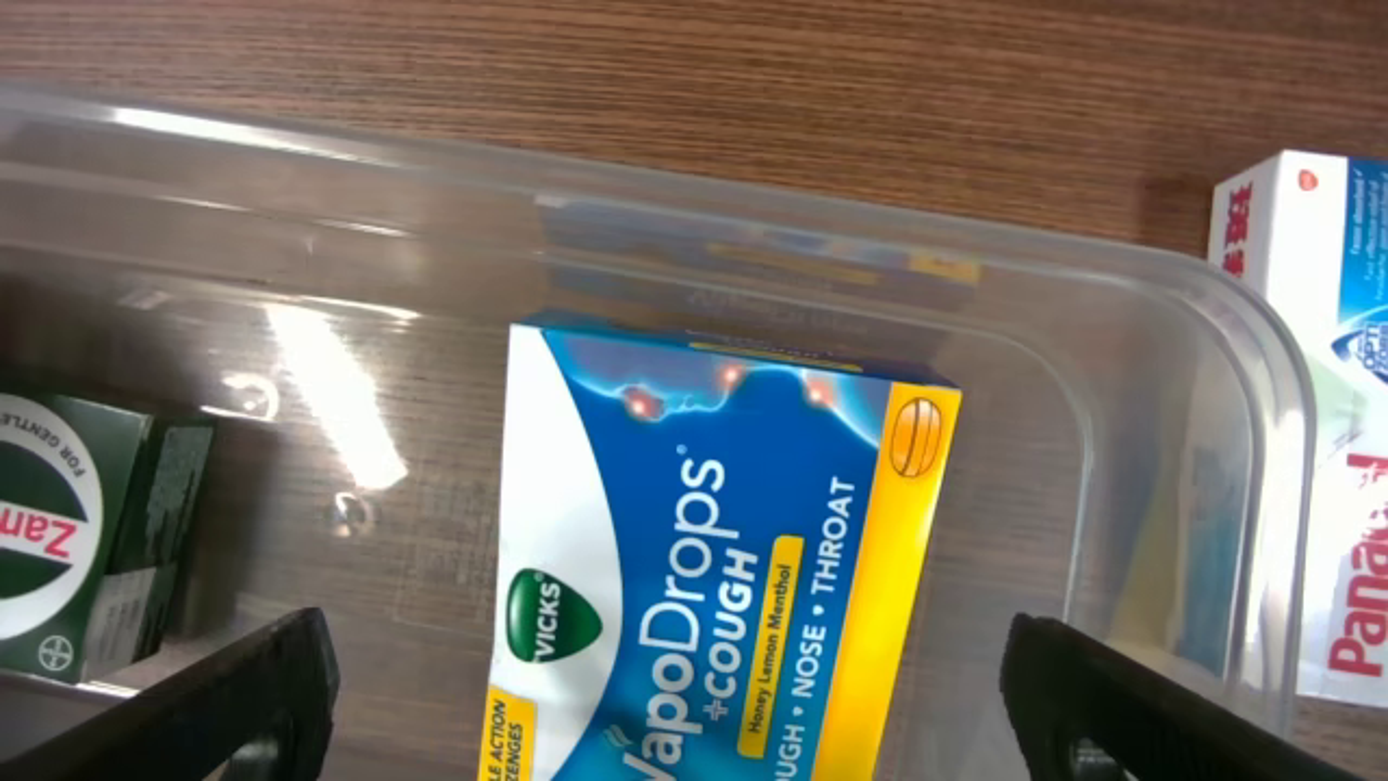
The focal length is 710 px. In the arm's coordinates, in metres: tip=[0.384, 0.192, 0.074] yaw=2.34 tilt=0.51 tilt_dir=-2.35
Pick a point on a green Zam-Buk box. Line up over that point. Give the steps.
Green Zam-Buk box: pixel (103, 463)
Spot straight below the gripper: (690, 593)
Offset right in the image ≈ -0.134 m
Offset up in the image ≈ 0.023 m
Image right, in the arm's axes = (cos(yaw), sin(yaw)) = (cos(2.34), sin(2.34)) = (-0.696, 0.718)
Image up, in the arm's axes = (-sin(yaw), cos(yaw)) = (-0.718, -0.696)
Move = offset right * image right + offset up * image up = -0.134 * (-0.696, 0.718) + 0.023 * (-0.718, -0.696) = (0.077, -0.112) m
Target = tip + move = (0.384, 0.192) + (0.077, -0.112) = (0.461, 0.080) m
Distance to move = sqrt(0.077^2 + (-0.112)^2) = 0.136 m
Lined up already (within 0.02 m)? 0.136 >= 0.02, so no
